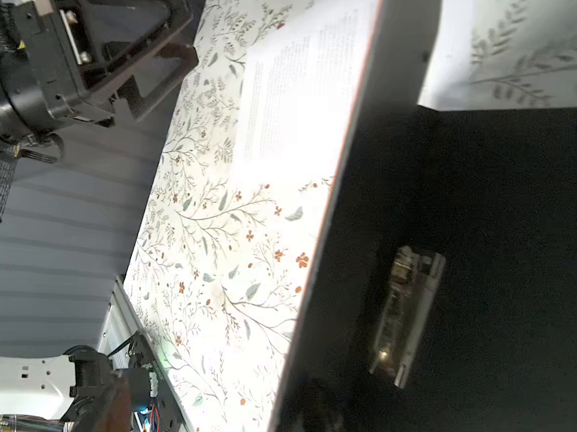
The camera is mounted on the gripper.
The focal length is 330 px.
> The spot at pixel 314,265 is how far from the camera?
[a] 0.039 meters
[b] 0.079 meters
b
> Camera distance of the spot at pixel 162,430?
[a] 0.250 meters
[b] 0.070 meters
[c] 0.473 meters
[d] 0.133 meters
c
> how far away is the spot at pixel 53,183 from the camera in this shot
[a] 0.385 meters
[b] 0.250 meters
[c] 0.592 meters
c
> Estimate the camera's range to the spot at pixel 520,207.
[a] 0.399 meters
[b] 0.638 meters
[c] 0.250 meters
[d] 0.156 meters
c
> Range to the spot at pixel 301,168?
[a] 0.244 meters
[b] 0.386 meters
b
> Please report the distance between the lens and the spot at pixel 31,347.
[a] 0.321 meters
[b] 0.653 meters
b
